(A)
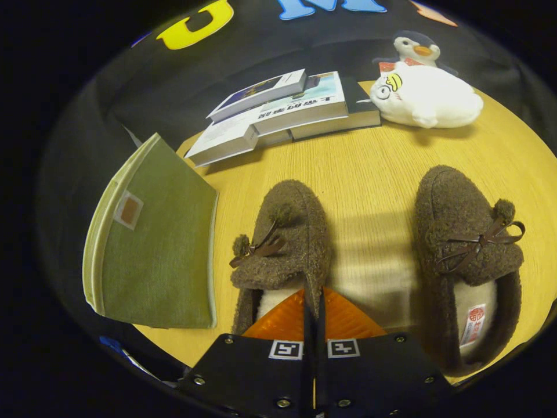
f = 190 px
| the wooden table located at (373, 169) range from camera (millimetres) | 228 |
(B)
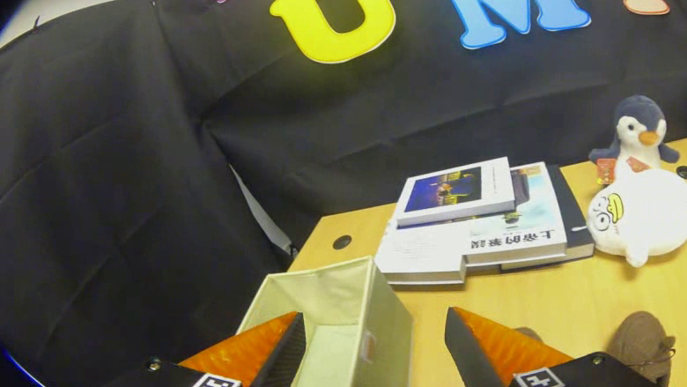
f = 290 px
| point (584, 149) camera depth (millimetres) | 552 |
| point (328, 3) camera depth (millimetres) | 602 |
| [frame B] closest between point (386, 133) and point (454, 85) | point (454, 85) |
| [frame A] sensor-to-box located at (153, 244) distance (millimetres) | 179 |
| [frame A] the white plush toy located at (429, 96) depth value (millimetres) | 155 |
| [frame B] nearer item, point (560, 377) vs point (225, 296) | point (560, 377) |
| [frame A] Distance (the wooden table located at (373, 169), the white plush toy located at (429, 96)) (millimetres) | 163 |
